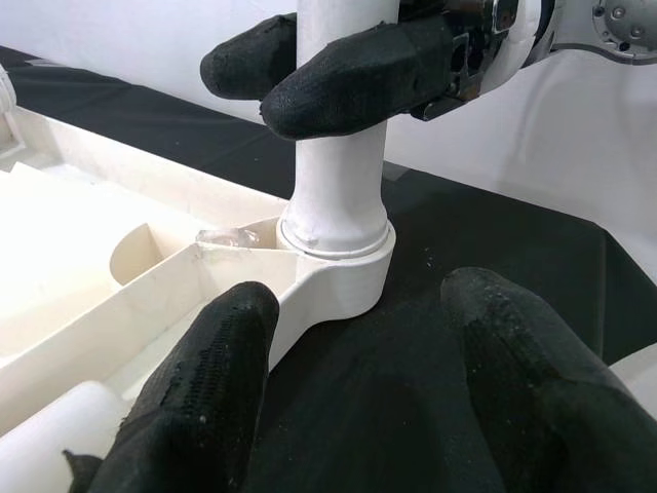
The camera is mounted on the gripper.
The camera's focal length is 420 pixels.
**Does point (482, 252) or point (563, 428) sit farther from the camera?**
Point (482, 252)

**From the camera's point of view, is point (165, 304) more than 9cm away?**
Yes

**Which of point (537, 142) or point (235, 124) is the shorter distance from the camera?**
Point (537, 142)

